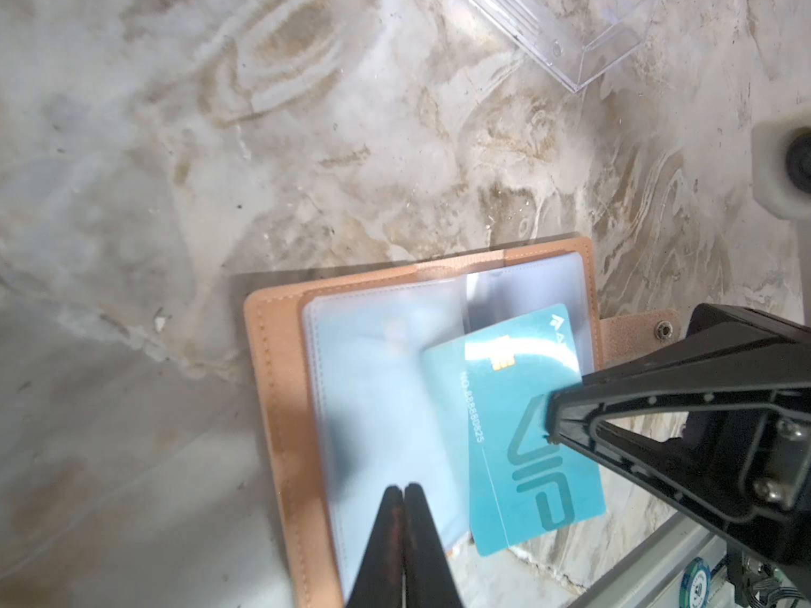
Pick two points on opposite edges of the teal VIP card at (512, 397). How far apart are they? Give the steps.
Physical size ≈ 8.1 cm
Edge pixels: (491, 325), (551, 530)
Size in the image = √((551 - 491)² + (530 - 325)²) = 214 px
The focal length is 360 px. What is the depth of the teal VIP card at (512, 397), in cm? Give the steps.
Depth = focal length × physical size / size in the image = 360 × 8.1 / 214 = 13.6 cm
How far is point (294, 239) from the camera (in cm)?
10.9
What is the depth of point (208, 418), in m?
0.10
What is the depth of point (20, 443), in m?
0.08
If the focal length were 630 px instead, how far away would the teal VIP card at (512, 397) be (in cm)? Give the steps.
Depth = focal length × physical size / size in the image = 630 × 8.1 / 214 = 23.8 cm
